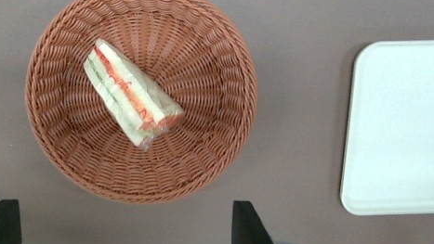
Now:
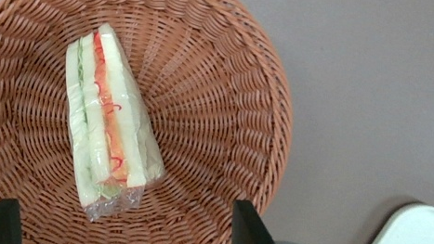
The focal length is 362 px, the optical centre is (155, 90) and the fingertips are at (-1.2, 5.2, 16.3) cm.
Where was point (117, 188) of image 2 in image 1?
[151, 127]
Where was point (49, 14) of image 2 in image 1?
[62, 51]
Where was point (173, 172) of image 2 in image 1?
[190, 108]
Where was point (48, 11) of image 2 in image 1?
[60, 50]
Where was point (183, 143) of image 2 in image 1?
[186, 88]
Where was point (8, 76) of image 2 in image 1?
[58, 102]
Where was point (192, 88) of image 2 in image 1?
[172, 49]
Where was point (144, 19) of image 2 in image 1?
[120, 23]
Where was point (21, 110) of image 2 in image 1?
[77, 119]
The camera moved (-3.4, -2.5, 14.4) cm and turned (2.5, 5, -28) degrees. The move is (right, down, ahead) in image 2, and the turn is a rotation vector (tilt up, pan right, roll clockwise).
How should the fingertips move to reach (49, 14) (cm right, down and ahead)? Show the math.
Match in image 1: (62, 51)
Lens distortion: small
Without the rotation = (62, 51) rotated by (-2.5, -5, 28) degrees = (56, 18)
Shift in x = 56 − 49 = 7 px, too small to triangulate
Depth ≈ 31.7 cm
Right of the camera = (x − centre x) × depth ÷ focal length = (49 − 155) × 31.7 ÷ 362 = -9.3 cm
Down from the camera = (y − centre y) × depth ÷ focal length = (14 − 90) × 31.7 ÷ 362 = -6.7 cm
Offset = (right, down, depth) − fingertips = (-9.3, -6.7, 31.7) − (-1.2, 5.2, 16.3) = (-8.1, -11.9, 15.4) cm
Between the fingers? no
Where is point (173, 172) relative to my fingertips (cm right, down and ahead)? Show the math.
Match in image 1: (190, 108)
Lens distortion: small
Without the rotation = (190, 108) rotated by (-2.5, -5, 28) degrees = (143, 130)
Shift in y = 130 − 172 = -42 px
Pixels from centre = 130 − 90 = 40 px
Depth = (focal length × move down − pixels from centre × move ahead) ÷ shift = (362 × (-2.5) − 40 × 14.4) ÷ (-42) = (-905 − 576) ÷ (-42) = -1481 ÷ (-42) = 35.3 cm
Right of the camera = (x − centre x) × depth ÷ focal length = (173 − 155) × 35.3 ÷ 362 = 1.8 cm
Down from the camera = (y − centre y) × depth ÷ focal length = (172 − 90) × 35.3 ÷ 362 = 8.0 cm
Offset = (right, down, depth) − fingertips = (1.8, 8.0, 35.3) − (-1.2, 5.2, 16.3) = (3.0, 2.8, 19.0) cm
Between the fingers? no
